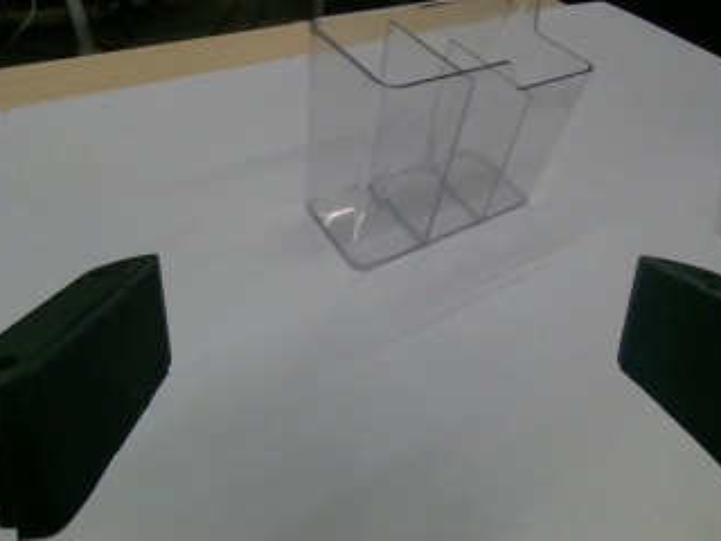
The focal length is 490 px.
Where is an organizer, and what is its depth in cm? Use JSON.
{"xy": [447, 86], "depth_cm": 18.6}
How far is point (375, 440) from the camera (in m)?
0.194
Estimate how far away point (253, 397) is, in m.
0.200
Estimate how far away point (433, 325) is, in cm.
23.4
